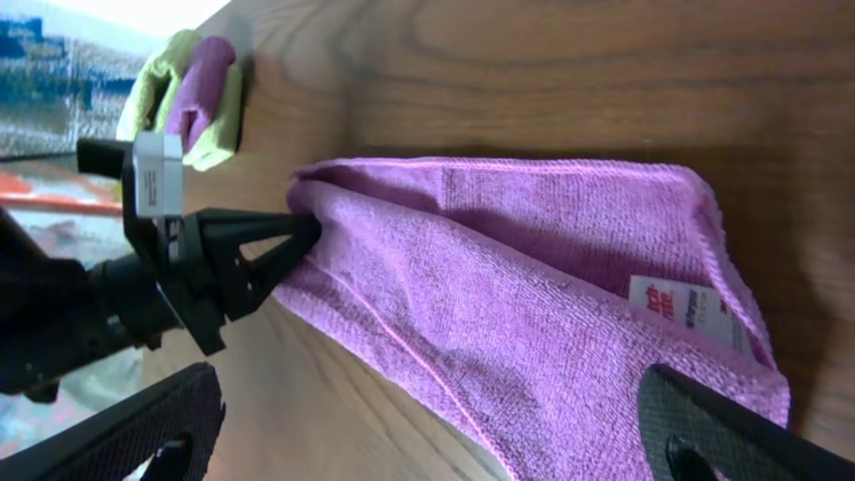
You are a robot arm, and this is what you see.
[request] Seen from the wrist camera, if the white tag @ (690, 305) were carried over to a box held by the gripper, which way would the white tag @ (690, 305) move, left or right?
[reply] Left.
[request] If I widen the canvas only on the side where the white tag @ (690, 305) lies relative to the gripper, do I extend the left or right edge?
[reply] Right.
